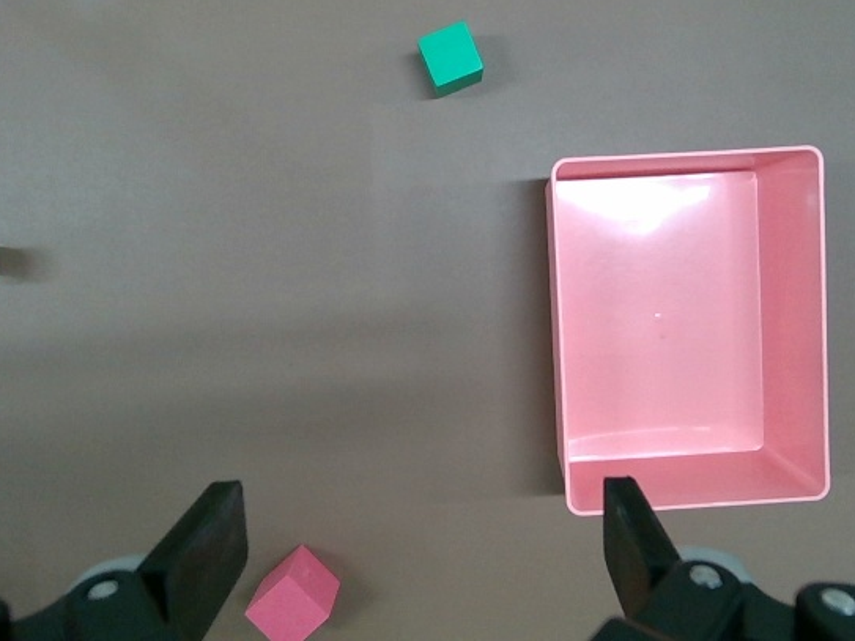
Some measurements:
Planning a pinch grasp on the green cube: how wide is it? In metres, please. About 0.049 m across.
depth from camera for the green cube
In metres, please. Around 0.579 m.
